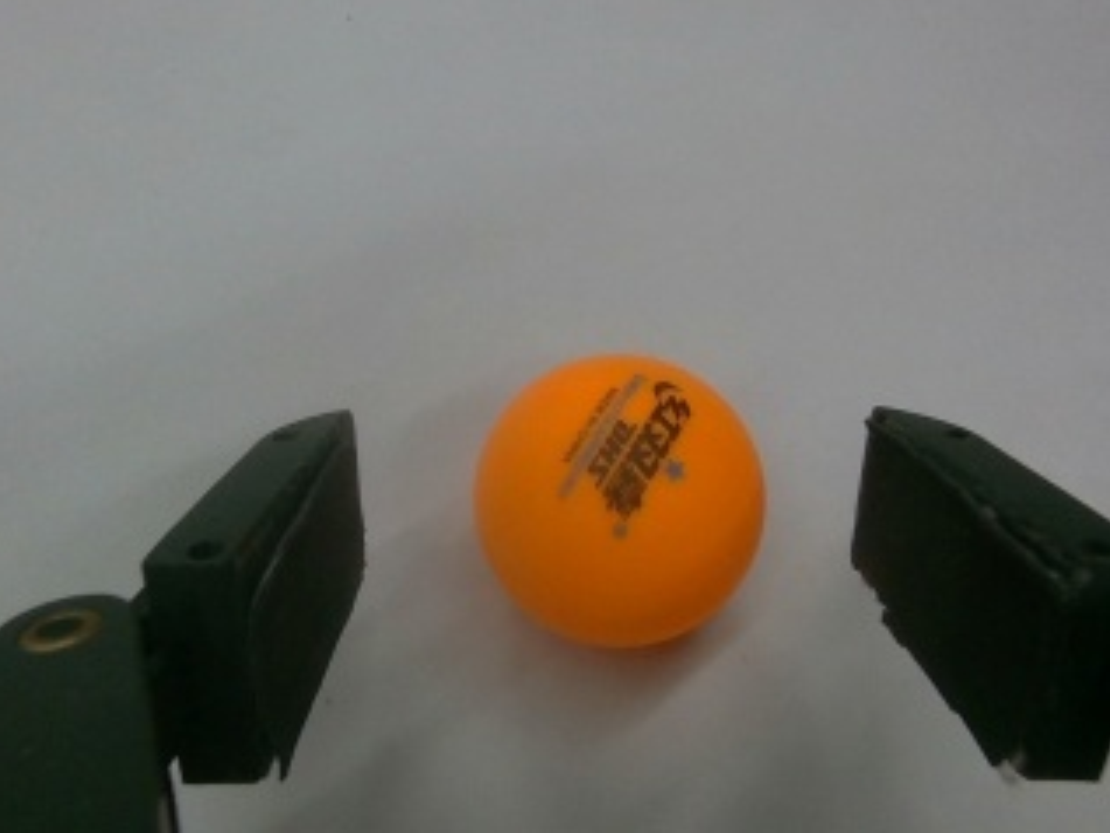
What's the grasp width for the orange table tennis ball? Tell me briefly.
Best guess: 3.7 centimetres.
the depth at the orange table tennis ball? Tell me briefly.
The orange table tennis ball sits about 8.8 centimetres away.
